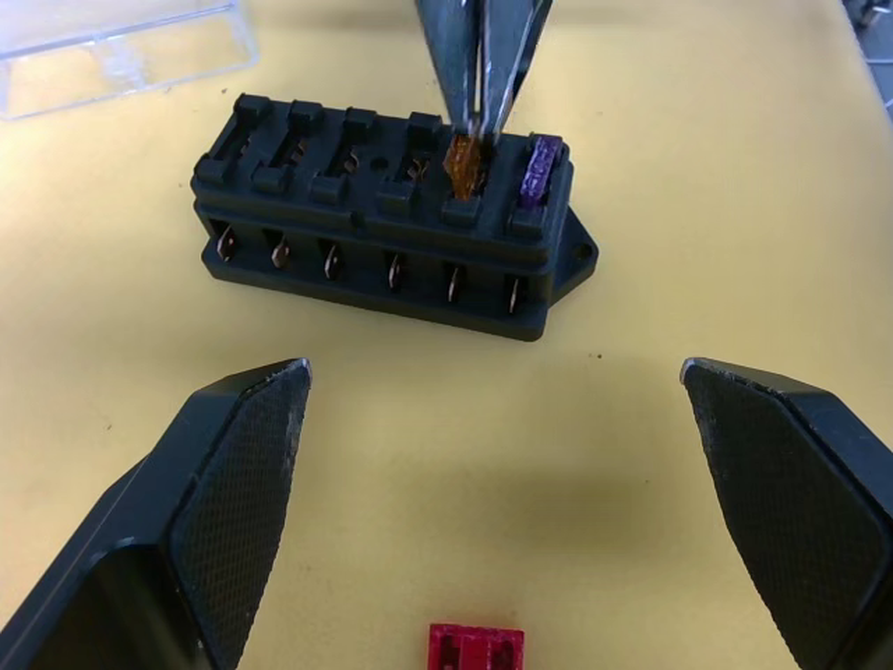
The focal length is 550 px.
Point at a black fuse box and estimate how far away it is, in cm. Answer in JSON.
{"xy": [324, 203], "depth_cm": 12.6}
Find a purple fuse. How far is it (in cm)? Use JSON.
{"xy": [535, 184], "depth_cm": 11.8}
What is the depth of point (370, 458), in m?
0.126
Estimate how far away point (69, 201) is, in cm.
17.1
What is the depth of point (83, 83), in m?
0.195
